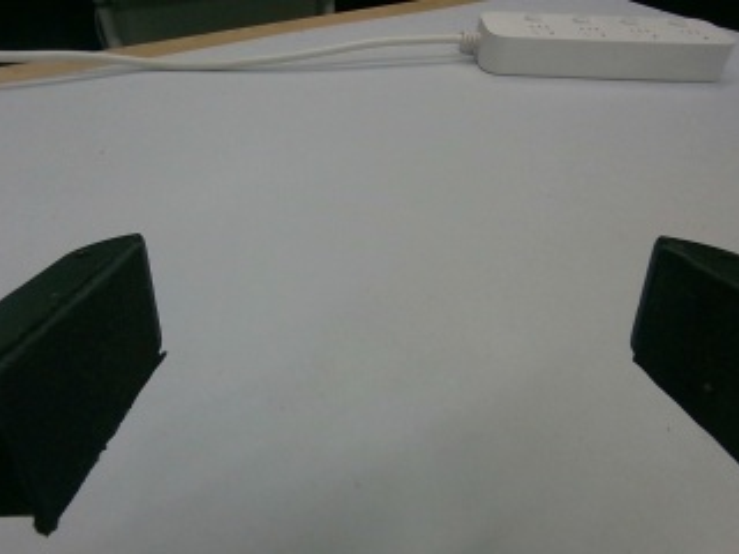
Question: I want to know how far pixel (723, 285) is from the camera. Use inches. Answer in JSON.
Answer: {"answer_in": 3.0}

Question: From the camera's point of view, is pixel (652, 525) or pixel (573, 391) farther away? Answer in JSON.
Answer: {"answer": "pixel (573, 391)"}

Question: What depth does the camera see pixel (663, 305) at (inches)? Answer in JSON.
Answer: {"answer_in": 3.4}

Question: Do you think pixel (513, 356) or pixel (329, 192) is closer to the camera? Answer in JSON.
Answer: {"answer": "pixel (513, 356)"}

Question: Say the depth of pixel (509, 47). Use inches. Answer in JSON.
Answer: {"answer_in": 15.9}

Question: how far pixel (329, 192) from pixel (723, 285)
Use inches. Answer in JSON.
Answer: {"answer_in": 9.0}

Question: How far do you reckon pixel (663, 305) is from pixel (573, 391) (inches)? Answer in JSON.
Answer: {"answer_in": 4.5}

